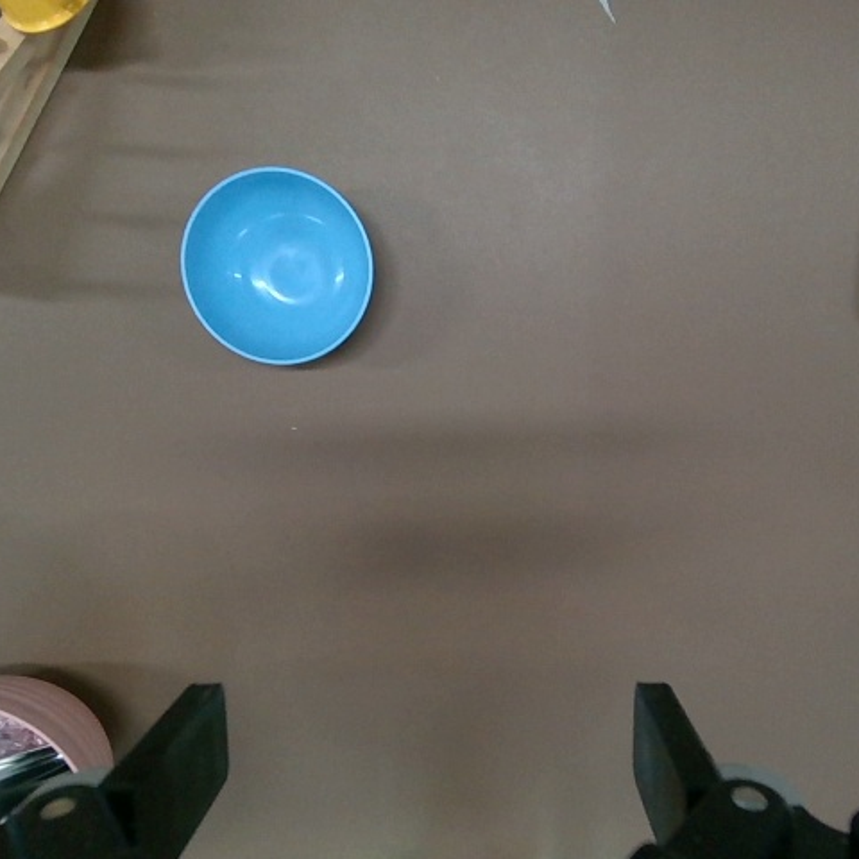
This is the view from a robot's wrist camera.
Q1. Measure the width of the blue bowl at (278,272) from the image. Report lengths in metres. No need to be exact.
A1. It measures about 0.13 metres.

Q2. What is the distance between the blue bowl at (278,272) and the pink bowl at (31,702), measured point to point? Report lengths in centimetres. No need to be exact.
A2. Somewhere around 40 centimetres.

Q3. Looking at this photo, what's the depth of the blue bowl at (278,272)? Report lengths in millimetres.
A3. Estimated at 523 millimetres.

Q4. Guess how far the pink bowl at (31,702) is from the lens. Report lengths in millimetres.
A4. 551 millimetres, roughly.

